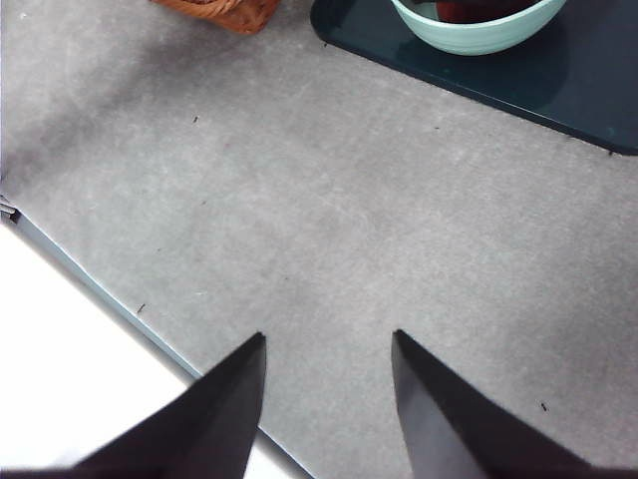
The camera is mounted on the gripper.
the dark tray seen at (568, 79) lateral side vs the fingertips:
Right
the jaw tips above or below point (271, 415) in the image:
Above
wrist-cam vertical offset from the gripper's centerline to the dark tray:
63 mm up
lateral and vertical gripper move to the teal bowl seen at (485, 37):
90 mm to the right and 86 mm up
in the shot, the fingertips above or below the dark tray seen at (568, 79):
Below
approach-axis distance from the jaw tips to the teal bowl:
178 mm
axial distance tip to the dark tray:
193 mm
